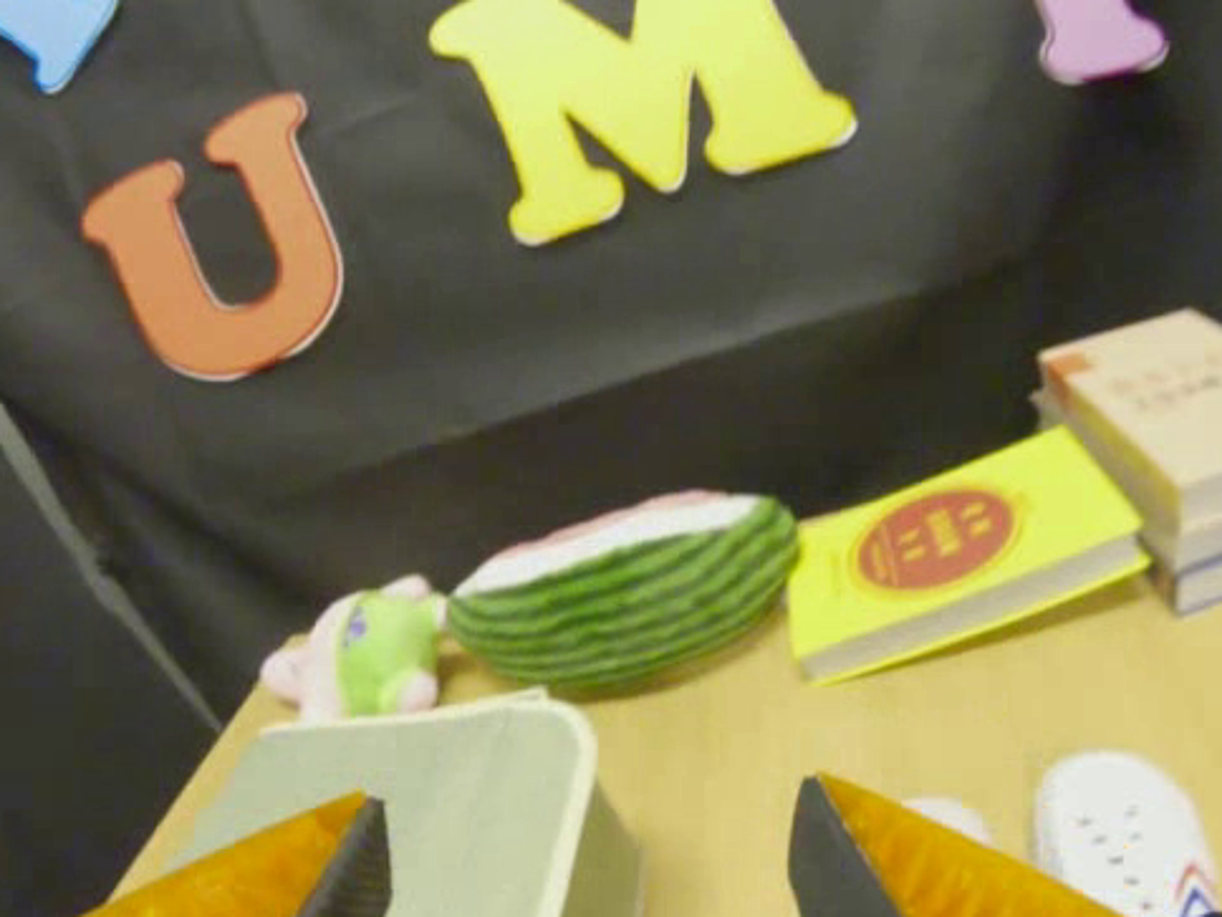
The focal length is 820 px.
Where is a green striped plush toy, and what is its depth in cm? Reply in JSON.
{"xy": [642, 587], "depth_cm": 59.2}
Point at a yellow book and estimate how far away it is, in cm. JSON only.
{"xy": [955, 557], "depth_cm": 56.4}
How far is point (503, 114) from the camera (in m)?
0.700
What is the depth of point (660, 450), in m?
0.824
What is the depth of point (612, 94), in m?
0.680
